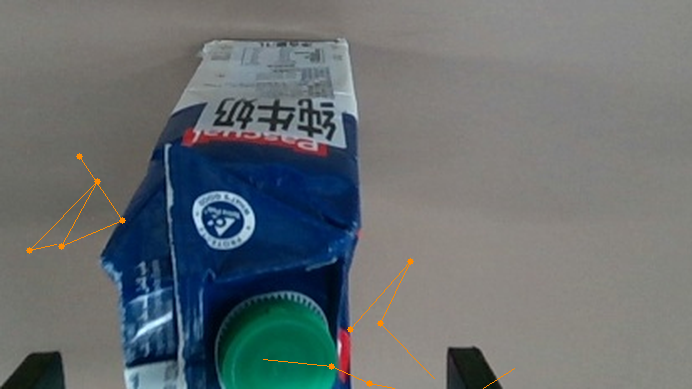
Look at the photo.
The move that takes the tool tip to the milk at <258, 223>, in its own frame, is 0 mm to the right, 31 mm up and 15 mm forward.
